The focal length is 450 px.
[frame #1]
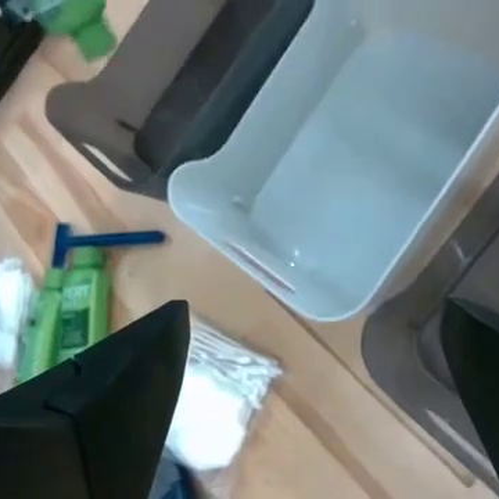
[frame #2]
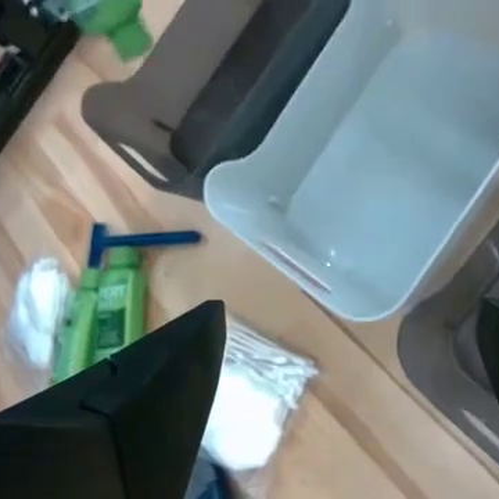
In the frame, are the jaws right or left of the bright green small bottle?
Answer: right
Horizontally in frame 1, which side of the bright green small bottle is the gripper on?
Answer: right
